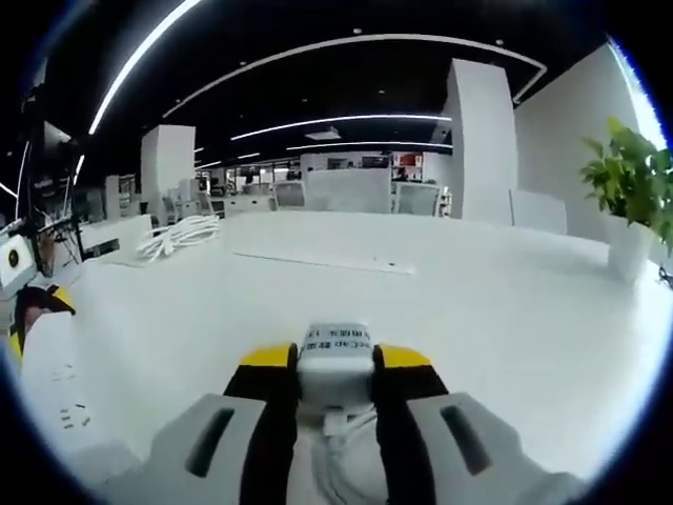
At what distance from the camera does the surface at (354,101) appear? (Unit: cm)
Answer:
344.7
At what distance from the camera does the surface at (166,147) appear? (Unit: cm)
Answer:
309.2
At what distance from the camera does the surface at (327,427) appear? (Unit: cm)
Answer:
7.7
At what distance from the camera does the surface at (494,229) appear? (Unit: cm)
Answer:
56.7
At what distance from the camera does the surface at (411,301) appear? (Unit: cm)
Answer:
20.7
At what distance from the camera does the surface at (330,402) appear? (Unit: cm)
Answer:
8.6
